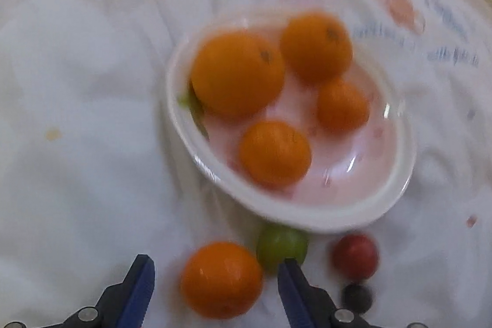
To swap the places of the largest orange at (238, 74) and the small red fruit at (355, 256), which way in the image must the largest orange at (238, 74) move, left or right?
right
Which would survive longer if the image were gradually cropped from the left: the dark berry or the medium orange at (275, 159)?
the dark berry
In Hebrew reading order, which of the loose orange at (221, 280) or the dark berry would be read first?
the dark berry
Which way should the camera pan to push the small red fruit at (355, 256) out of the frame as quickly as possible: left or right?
left
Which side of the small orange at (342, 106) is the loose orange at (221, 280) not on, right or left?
right
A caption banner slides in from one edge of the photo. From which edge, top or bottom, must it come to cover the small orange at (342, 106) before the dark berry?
top
